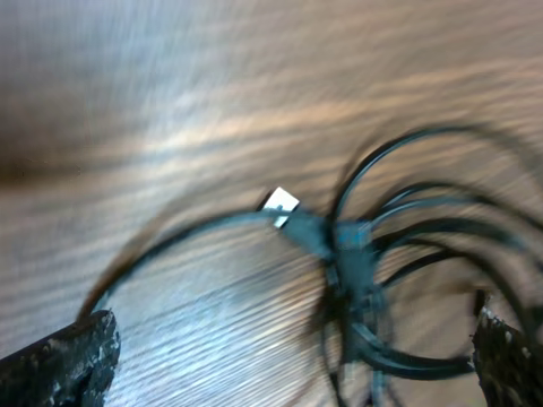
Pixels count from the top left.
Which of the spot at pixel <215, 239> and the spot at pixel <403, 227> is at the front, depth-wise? It's the spot at pixel <215, 239>.
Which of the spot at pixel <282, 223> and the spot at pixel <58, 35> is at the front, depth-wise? It's the spot at pixel <58, 35>.
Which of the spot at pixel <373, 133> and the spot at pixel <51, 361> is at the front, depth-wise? It's the spot at pixel <51, 361>.
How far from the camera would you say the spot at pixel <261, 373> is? Roughly 19.1 cm.
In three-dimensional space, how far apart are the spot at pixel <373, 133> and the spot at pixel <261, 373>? About 13.7 cm apart.
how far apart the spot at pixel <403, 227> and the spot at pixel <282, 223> Around 8.1 cm, point to point.
